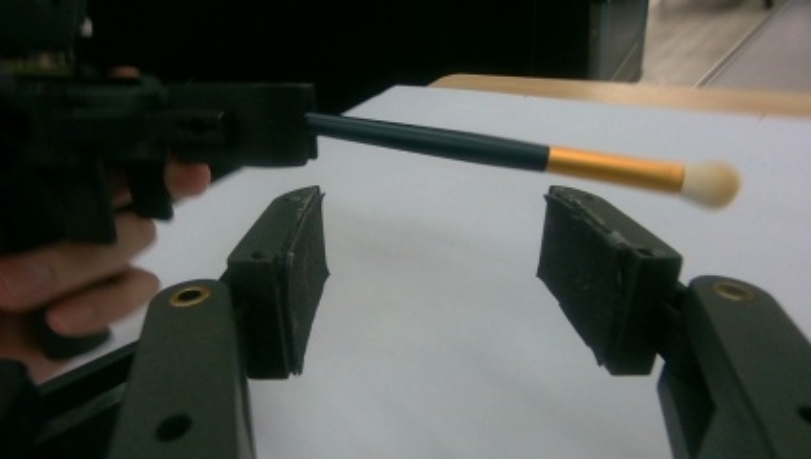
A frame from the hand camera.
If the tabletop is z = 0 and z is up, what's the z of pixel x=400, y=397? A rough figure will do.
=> Approx. 0 millimeters
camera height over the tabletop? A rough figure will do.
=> Approx. 172 millimeters
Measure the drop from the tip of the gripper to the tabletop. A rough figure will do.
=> Approx. 100 millimeters
